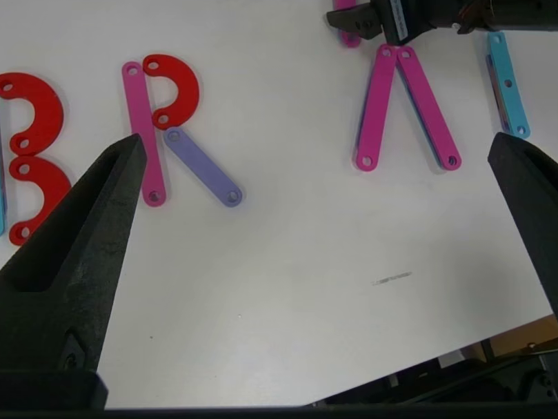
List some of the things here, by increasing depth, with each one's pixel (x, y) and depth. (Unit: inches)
1. red curved plastic piece: [54, 184], 13.9 in
2. pink plastic strip: [154, 192], 14.6 in
3. blue plastic strip: [223, 188], 14.9 in
4. red curved plastic piece: [178, 112], 15.3 in
5. pink plastic strip: [376, 103], 16.5 in
6. pink plastic strip: [432, 121], 16.8 in
7. blue plastic strip: [512, 110], 17.6 in

